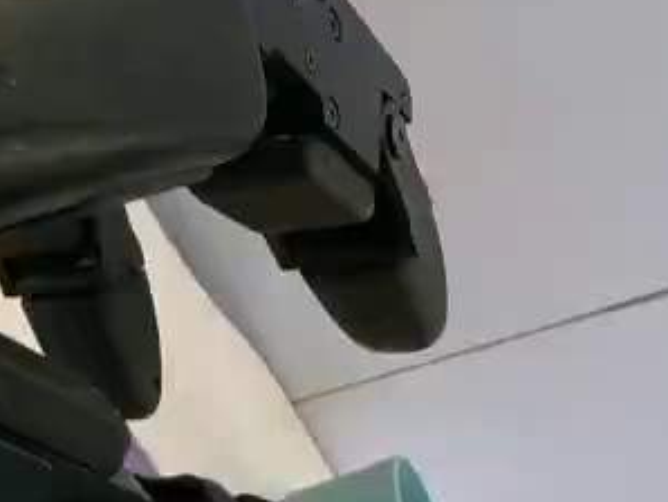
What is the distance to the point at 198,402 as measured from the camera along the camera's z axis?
1.746ft

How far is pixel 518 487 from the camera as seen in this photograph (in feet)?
2.290

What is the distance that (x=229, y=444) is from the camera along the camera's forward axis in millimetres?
553

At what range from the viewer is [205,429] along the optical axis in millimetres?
530

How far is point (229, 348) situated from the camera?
1.983 feet

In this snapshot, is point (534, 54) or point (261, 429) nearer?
point (534, 54)

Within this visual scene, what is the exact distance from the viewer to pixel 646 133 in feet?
1.760

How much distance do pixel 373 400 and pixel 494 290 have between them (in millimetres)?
133

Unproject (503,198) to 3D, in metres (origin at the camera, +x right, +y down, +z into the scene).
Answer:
(0.105, -0.032, 0.569)

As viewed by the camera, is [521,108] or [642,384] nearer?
[521,108]

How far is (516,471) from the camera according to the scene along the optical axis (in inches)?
27.13

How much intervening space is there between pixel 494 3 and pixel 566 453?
0.342m

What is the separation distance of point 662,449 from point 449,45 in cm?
34.2

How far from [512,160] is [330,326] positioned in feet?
0.574

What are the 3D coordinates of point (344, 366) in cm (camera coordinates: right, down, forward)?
(0.7, 8.7, 65.6)

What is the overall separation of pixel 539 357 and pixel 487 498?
0.153 m

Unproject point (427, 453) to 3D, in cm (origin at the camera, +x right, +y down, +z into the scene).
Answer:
(7.3, 16.1, 69.2)

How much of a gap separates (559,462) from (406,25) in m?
0.353

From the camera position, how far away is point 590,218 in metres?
0.568

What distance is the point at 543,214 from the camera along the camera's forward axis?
571 millimetres
